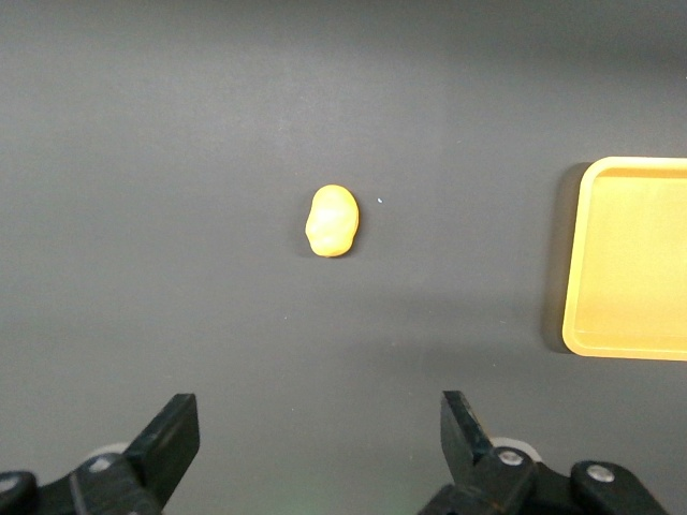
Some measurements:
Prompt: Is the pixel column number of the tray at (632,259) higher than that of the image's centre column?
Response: Yes

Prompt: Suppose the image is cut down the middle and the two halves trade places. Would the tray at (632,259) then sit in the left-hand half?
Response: Yes

